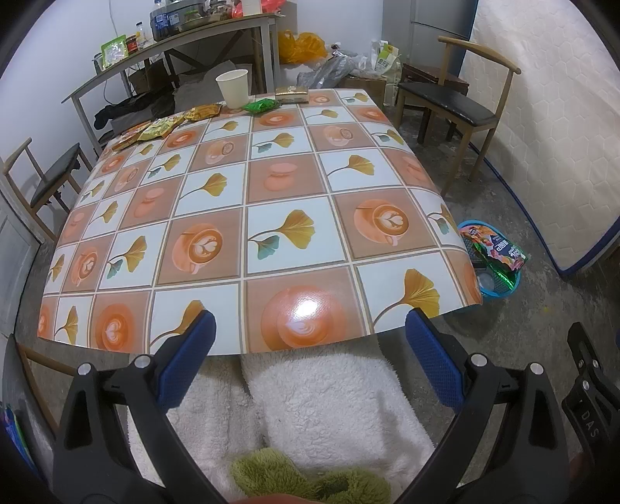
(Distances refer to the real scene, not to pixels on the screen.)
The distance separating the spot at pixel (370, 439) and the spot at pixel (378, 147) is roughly 373mm.
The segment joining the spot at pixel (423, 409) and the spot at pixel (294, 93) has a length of 869mm.
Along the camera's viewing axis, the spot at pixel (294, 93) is 444mm out.
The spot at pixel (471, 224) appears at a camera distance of 592mm.
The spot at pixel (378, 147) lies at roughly 339mm from the camera.
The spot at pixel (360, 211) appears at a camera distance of 256mm.
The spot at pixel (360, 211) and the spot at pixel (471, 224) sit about 537mm from each other.
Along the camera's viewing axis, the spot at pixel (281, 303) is 196mm out.
